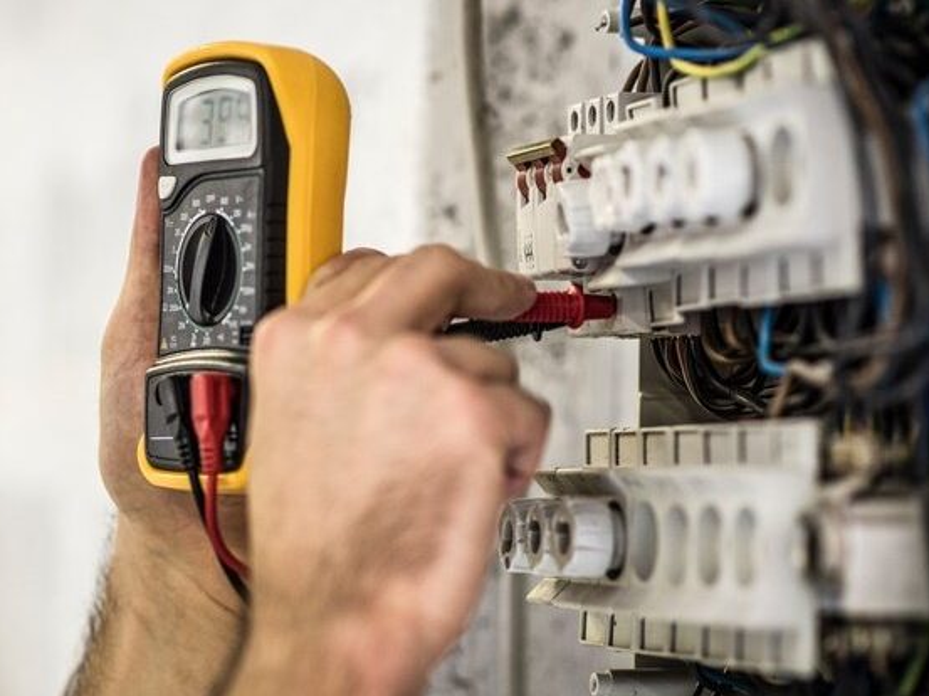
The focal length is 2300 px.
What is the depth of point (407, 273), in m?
0.632
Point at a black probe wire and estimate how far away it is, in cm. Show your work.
Position in the image: (202, 520)
Endpoints: (187, 468), (244, 602)
Size in the image = √((244 − 187)² + (602 − 468)²) = 146 px
True size ≈ 4.4 cm
Depth = focal length × true size ÷ size in the image = 2300 × 4.4 ÷ 146 = 69.3 cm
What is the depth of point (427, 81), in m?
0.908
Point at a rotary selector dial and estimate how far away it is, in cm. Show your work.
Position in the image: (214, 266)
Endpoints: (204, 347), (227, 177)
Size in the image = √((227 − 204)² + (347 − 177)²) = 172 px
True size ≈ 5.3 cm
Depth = focal length × true size ÷ size in the image = 2300 × 5.3 ÷ 172 = 70.9 cm
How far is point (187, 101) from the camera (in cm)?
72.3
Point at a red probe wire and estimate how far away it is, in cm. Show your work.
Position in the image: (212, 453)
Endpoints: (207, 372), (224, 565)
Size in the image = √((224 − 207)² + (565 − 372)²) = 194 px
True size ≈ 5.8 cm
Depth = focal length × true size ÷ size in the image = 2300 × 5.8 ÷ 194 = 68.8 cm
